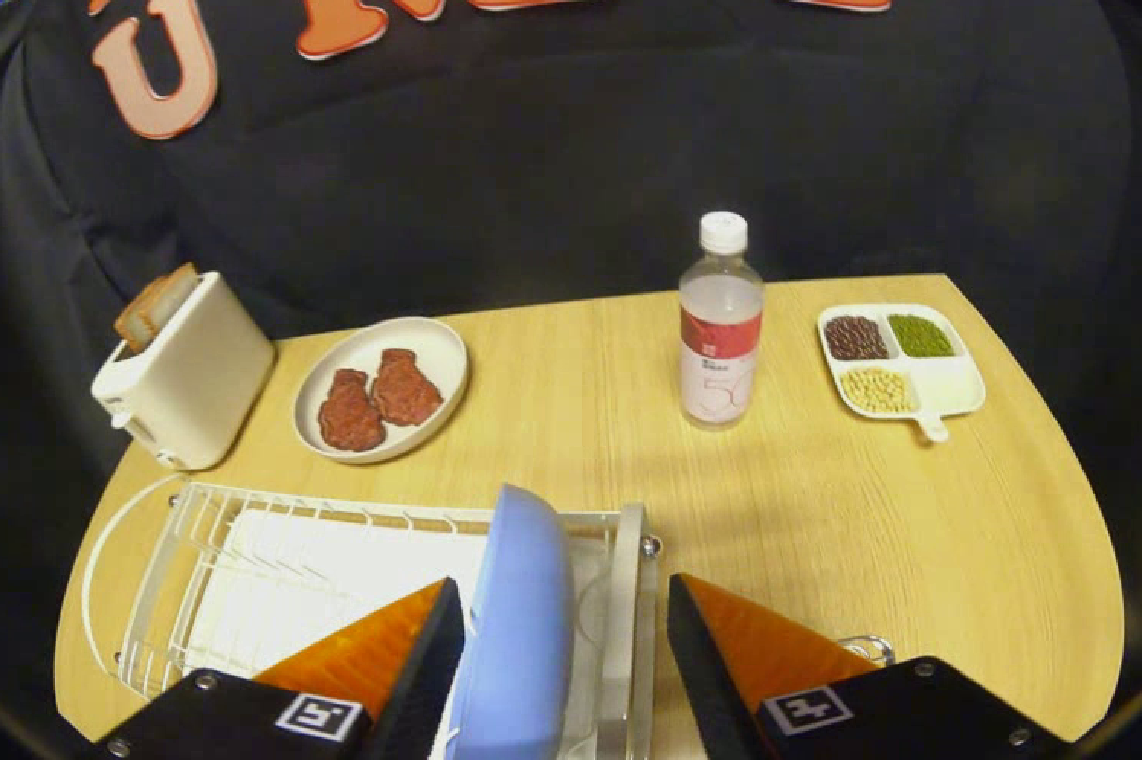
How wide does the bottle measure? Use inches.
2.0 in.
